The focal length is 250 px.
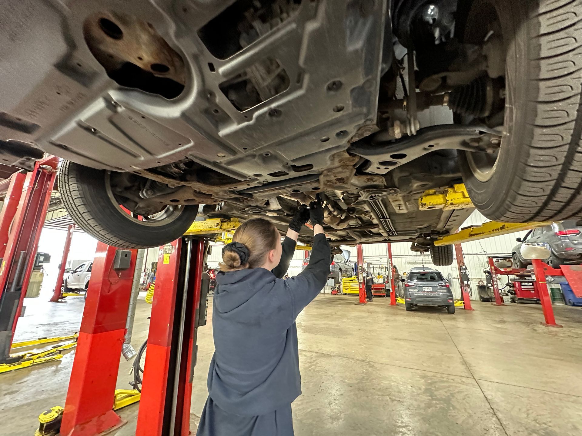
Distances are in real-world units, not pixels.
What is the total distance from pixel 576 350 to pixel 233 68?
18.4 feet

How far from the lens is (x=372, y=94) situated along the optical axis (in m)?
0.70

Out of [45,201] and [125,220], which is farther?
[45,201]

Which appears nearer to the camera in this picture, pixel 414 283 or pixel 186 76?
pixel 186 76

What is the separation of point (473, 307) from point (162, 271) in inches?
367

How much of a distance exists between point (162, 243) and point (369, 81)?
1554 mm

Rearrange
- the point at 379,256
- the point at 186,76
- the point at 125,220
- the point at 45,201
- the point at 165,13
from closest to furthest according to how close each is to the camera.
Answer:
the point at 165,13 → the point at 186,76 → the point at 125,220 → the point at 45,201 → the point at 379,256

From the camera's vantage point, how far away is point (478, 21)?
787 mm

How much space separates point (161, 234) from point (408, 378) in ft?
9.48

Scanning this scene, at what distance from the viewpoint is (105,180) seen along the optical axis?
1400 mm

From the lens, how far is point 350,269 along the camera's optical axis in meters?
12.6

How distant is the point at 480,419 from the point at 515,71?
2.59 m

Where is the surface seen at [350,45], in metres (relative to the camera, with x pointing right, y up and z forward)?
(0.14, 0.40, 0.57)

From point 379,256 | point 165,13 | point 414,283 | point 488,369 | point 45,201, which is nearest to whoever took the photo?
point 165,13

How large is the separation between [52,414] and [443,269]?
13.3m

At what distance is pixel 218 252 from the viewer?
17.2 metres

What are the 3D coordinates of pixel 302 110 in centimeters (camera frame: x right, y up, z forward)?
(3, 32, 75)

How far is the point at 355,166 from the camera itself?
44.9 inches

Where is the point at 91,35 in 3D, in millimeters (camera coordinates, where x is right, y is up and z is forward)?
(-505, 462, 634)

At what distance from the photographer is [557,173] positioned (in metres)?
0.70

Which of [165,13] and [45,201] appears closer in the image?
[165,13]

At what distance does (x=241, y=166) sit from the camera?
108cm

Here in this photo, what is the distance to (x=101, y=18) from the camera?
1.93 feet
